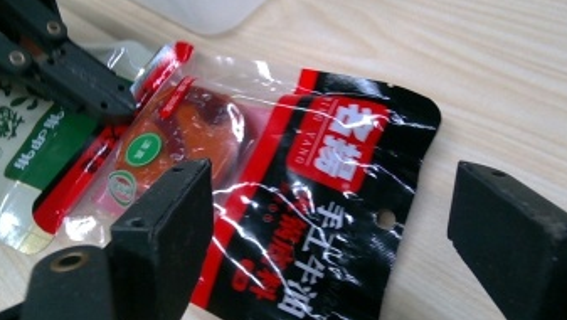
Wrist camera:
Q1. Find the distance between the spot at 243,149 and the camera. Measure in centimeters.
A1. 15.7 cm

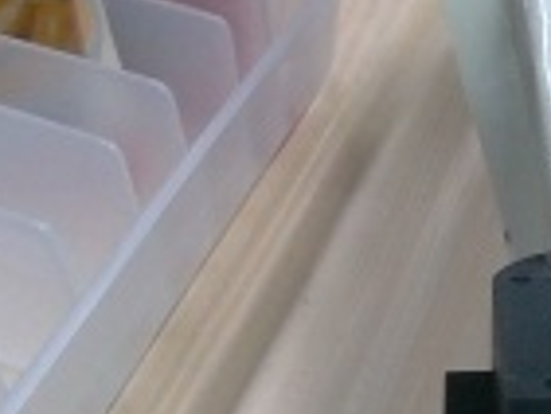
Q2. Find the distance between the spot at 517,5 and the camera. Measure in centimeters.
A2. 11.0 cm

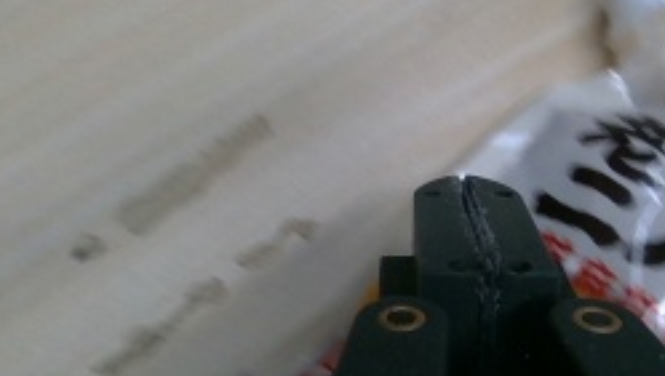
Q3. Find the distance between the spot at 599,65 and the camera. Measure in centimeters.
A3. 14.2 cm

